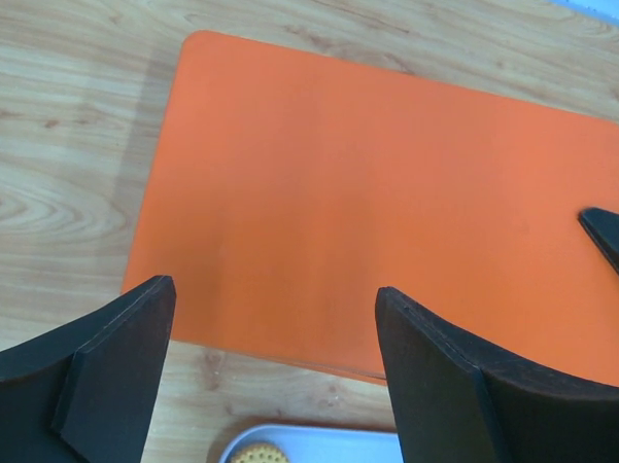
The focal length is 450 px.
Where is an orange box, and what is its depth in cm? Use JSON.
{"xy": [353, 178], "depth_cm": 27.2}
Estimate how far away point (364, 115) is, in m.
0.284
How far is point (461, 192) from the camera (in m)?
0.280
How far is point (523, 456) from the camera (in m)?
0.061
